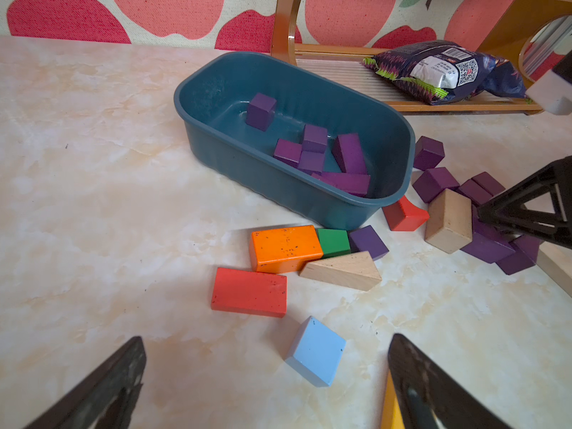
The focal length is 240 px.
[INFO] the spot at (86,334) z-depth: 16.3 centimetres
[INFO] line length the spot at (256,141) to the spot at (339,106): 11.5 centimetres
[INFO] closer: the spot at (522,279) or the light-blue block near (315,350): the light-blue block near (315,350)
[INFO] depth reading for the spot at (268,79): 32.2 centimetres
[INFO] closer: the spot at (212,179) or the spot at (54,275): the spot at (54,275)
